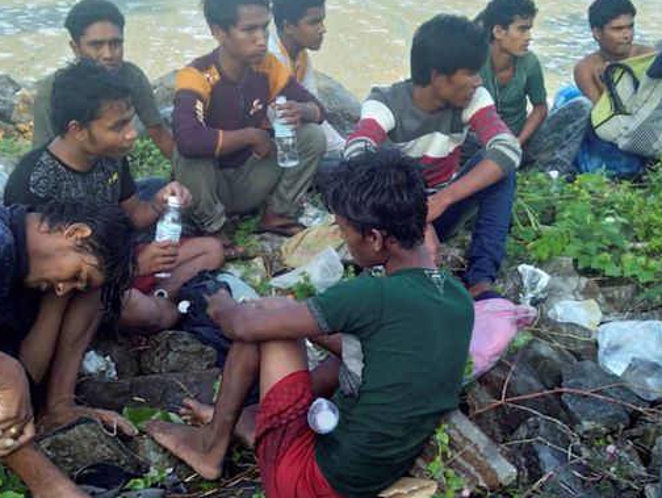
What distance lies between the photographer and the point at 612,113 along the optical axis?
604cm

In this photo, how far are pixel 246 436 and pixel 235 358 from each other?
412 mm

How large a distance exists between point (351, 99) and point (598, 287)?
429cm

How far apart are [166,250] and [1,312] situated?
108 centimetres

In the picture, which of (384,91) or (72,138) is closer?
(72,138)

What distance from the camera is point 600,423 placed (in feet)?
10.7

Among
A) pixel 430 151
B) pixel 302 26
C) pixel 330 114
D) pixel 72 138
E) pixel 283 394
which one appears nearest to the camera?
pixel 283 394

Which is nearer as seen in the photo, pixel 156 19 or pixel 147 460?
pixel 147 460

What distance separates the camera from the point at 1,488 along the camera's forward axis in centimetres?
283

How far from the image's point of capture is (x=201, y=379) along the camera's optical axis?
3.78 meters

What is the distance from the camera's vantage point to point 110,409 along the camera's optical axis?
142 inches

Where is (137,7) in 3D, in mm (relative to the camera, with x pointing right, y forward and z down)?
(-4380, 16867, -5464)

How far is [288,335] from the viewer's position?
107 inches

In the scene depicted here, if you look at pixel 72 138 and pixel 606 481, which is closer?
pixel 606 481

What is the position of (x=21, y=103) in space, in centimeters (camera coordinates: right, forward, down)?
(-323, 779, -152)

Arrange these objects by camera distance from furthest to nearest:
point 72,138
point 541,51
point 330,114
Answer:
point 541,51 > point 330,114 > point 72,138

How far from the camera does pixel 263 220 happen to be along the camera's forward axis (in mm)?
5368

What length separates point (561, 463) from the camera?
3057 millimetres

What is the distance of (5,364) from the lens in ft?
8.70

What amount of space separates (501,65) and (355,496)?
4.38 meters

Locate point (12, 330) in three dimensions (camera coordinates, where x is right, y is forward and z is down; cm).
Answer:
(-135, 313, 35)

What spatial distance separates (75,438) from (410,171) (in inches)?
71.0

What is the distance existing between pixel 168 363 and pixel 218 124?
5.96 feet
